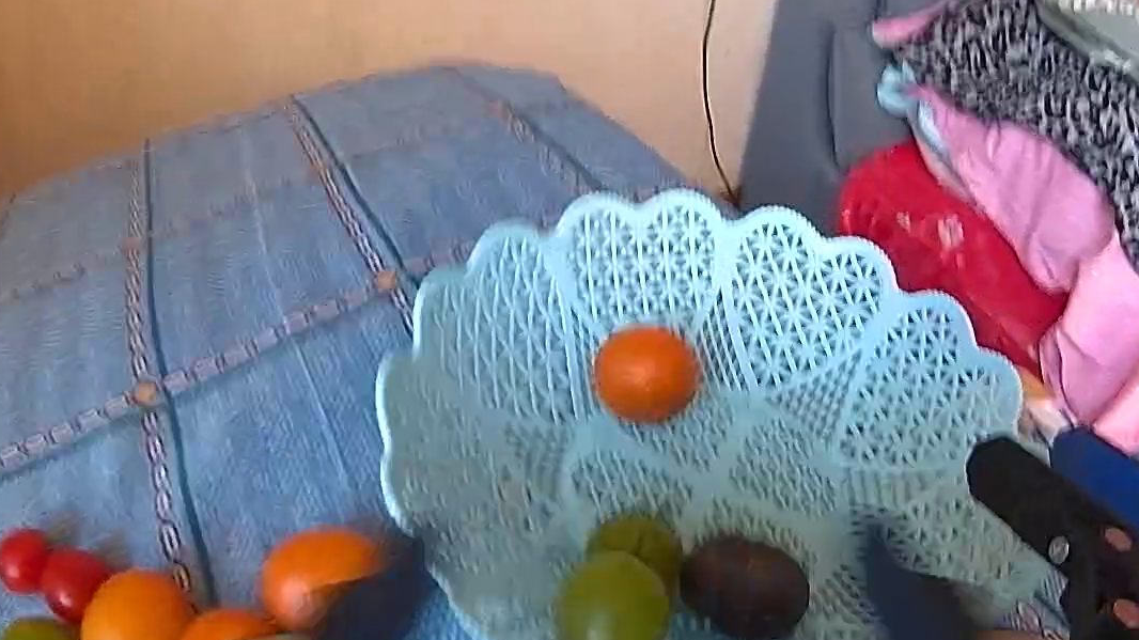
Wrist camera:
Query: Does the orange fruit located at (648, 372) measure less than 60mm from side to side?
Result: Yep
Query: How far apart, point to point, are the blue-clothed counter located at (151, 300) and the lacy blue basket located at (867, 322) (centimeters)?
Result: 34.8cm
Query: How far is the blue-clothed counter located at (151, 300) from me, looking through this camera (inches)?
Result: 10.5in
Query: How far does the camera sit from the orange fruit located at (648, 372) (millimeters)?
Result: 234mm
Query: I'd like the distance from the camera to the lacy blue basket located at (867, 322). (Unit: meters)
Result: 0.271m
